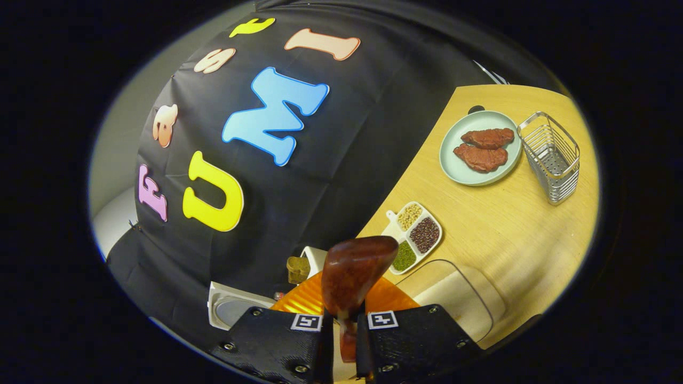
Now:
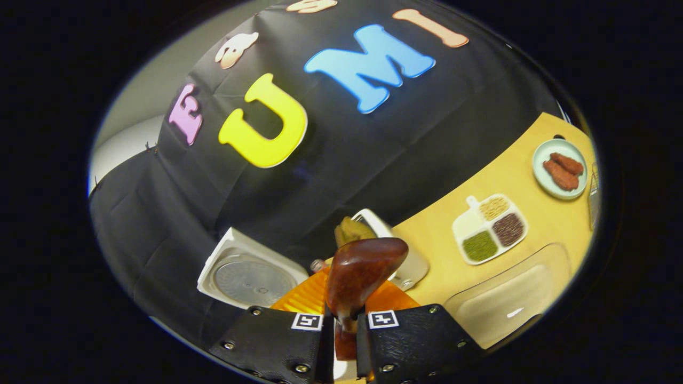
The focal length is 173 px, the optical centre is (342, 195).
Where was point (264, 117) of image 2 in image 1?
[209, 191]
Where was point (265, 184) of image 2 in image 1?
[232, 241]
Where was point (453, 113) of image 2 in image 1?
[359, 133]
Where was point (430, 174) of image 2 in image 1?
[359, 196]
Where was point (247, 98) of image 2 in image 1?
[191, 176]
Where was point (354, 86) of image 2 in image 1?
[264, 144]
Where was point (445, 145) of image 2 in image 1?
[362, 167]
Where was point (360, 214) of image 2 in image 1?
[304, 251]
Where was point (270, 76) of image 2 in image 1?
[199, 153]
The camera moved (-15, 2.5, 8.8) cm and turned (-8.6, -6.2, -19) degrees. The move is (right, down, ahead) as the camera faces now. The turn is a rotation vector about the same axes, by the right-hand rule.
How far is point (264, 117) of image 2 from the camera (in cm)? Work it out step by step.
Same point in image 1: (209, 191)
Lens distortion: too large to triangulate
Estimated depth ≈ 47.1 cm
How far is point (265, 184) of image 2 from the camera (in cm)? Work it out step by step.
Same point in image 1: (232, 241)
Lens distortion: too large to triangulate
Estimated depth ≈ 57.7 cm
